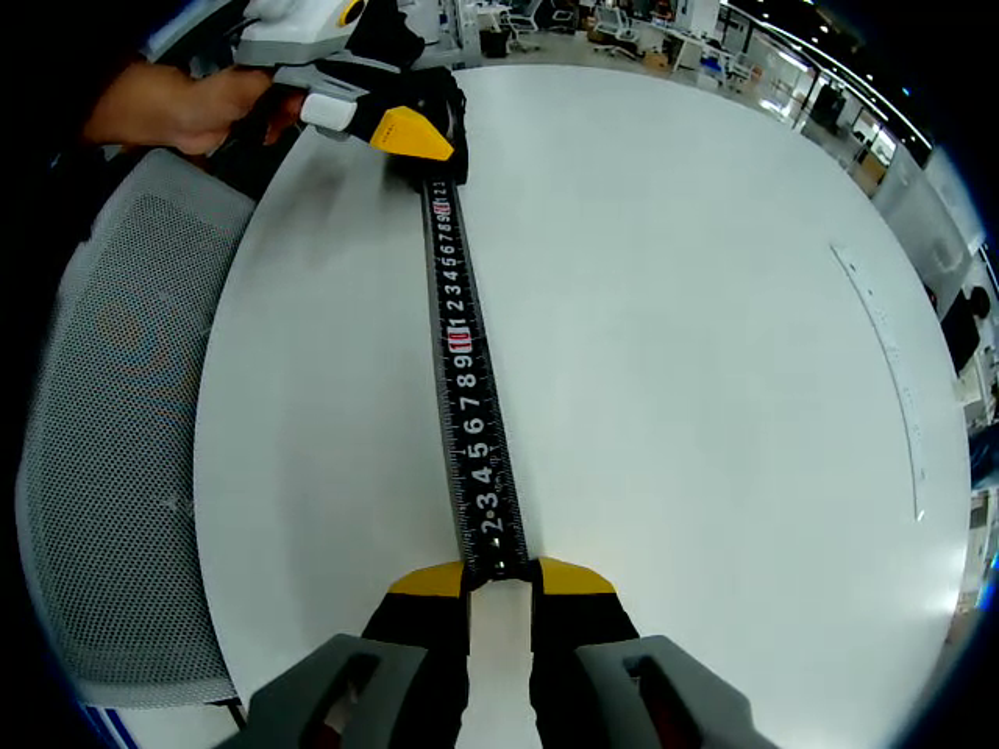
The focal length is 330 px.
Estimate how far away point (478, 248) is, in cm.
17.0
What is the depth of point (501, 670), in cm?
10.8
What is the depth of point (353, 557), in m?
0.126
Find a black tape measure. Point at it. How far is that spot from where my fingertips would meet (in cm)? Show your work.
Where the fingertips would meet: pixel (513, 547), depth ≈ 12.5 cm
Black tape measure: pixel (479, 475), depth ≈ 11.4 cm
Forward = object depth - fingertip depth = 11.4 - 12.5 = -1.1 cm
Right of the fingertips ≈ -1.2 cm
Down from the fingertips ≈ -3.4 cm
Distance = √(forward² + right² + down²) = √((-1.1)² + (-1.2)² + (-3.4)²) = 3.8 cm
